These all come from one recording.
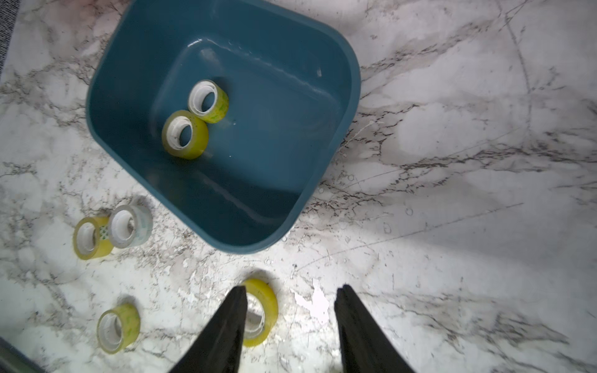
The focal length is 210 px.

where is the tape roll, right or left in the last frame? Left
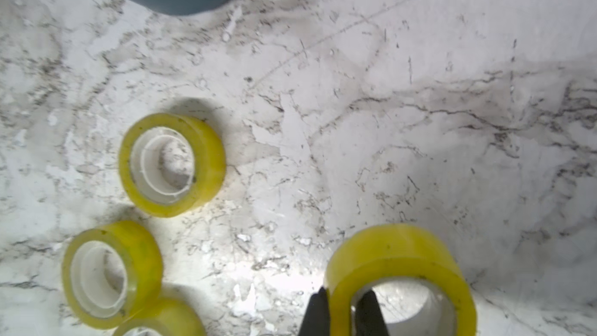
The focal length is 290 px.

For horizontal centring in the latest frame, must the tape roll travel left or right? Right
